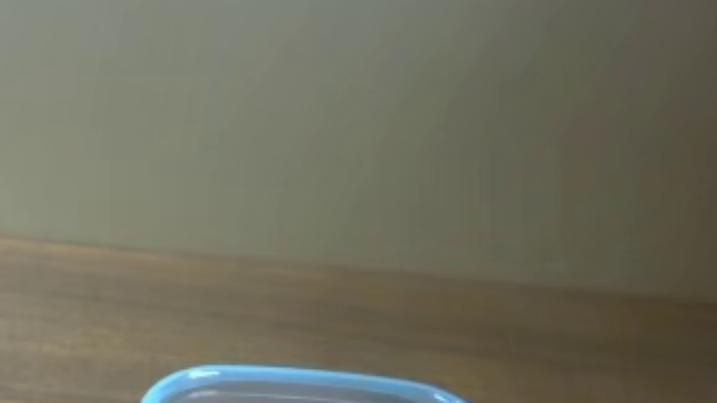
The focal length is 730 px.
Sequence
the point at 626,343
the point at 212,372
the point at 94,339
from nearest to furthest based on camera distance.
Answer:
the point at 212,372 < the point at 94,339 < the point at 626,343

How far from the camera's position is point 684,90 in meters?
0.65

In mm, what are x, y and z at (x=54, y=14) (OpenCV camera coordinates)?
(-233, -146, 537)

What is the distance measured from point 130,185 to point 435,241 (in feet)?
0.89

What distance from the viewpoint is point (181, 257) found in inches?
23.98

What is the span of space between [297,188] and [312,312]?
0.12m

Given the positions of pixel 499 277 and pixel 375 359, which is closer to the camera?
pixel 375 359

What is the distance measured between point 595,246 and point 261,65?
1.112 feet

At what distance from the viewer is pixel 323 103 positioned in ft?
1.98

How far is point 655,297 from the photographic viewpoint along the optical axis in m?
0.72

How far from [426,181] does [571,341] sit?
17.3 centimetres

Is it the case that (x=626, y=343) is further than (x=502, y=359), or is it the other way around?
(x=626, y=343)

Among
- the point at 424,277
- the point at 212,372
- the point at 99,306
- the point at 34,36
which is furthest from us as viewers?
the point at 424,277

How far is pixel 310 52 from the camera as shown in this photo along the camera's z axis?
58.6cm

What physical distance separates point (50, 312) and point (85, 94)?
18.4cm

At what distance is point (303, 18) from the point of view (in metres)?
0.58

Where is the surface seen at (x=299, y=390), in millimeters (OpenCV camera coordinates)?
(-28, 89, 334)

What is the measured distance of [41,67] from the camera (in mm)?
548

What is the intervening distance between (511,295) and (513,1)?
0.24 metres

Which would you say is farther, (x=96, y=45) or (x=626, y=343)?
(x=626, y=343)

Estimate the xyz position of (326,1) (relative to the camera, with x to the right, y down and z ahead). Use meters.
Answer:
(-0.027, -0.152, 0.575)

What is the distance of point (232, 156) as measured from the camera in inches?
23.74

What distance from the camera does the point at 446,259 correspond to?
2.204ft
